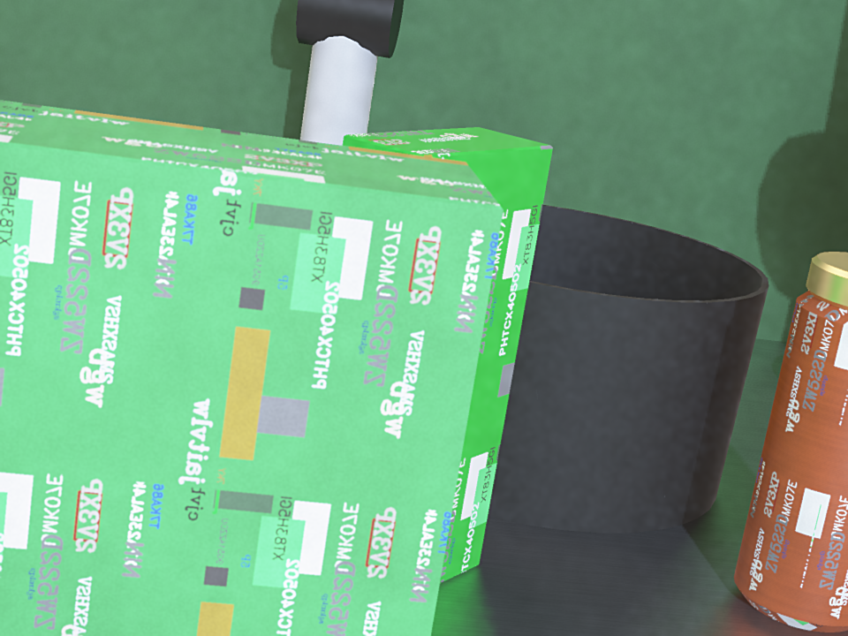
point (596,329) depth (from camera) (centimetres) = 68.7
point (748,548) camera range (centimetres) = 66.1
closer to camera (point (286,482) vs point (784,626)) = point (286,482)
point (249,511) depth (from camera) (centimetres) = 39.6
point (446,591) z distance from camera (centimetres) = 63.2
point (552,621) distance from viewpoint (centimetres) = 62.1
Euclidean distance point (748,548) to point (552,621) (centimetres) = 9.9
